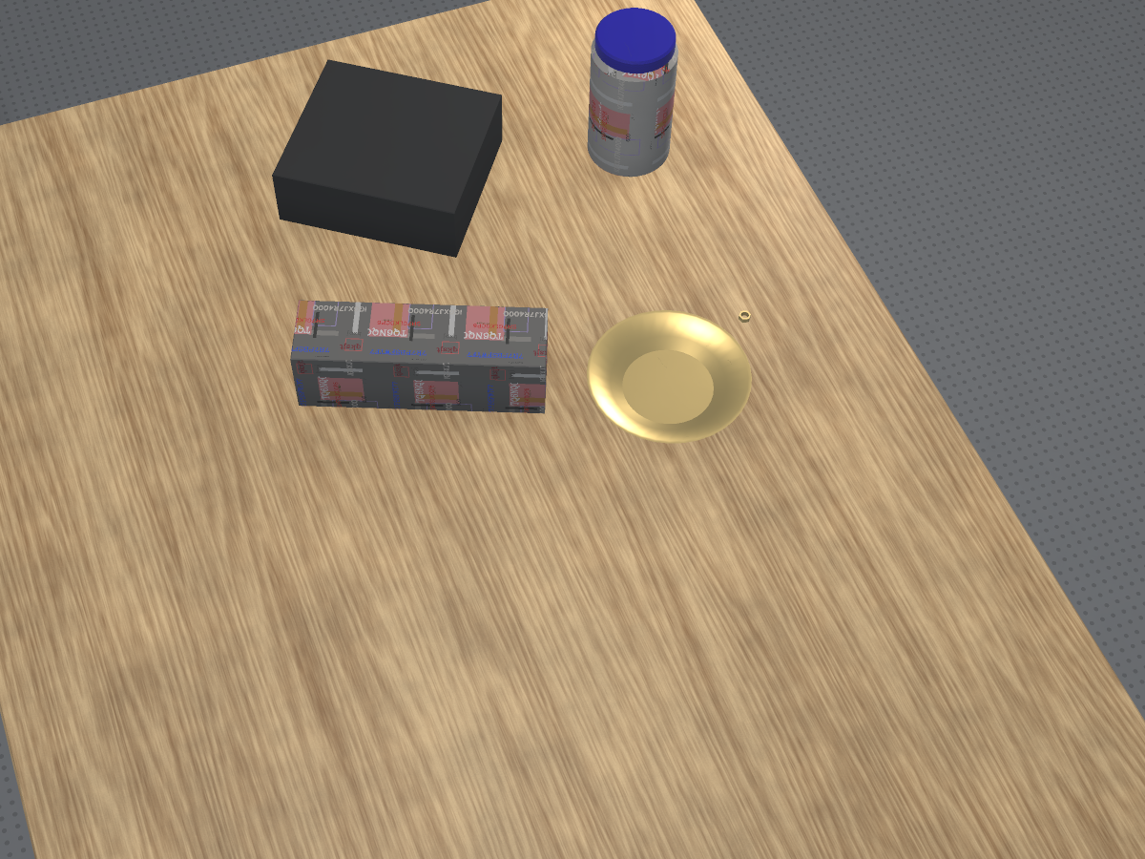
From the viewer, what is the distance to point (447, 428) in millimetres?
1544

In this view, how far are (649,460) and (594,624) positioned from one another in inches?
6.50

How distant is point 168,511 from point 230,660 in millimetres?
153

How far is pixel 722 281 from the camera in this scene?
164.3 cm

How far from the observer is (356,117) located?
5.462ft

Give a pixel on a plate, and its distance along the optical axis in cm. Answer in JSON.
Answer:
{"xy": [669, 376], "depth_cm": 157.5}

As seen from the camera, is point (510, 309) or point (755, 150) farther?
point (755, 150)

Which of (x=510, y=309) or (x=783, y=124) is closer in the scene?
(x=510, y=309)

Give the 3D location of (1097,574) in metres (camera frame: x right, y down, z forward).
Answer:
(0.697, 0.192, 2.386)

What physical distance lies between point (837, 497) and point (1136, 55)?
68.11 inches

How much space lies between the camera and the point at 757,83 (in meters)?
2.892

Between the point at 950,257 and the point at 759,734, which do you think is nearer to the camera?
the point at 759,734

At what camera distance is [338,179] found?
162.1cm

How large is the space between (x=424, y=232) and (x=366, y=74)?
17.8 centimetres

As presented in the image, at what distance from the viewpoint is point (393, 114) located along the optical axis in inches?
65.69

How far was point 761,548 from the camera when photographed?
1.482 m

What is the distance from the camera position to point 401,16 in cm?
296.3

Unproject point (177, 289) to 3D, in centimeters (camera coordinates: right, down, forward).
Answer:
(-35.6, -12.6, 162.5)
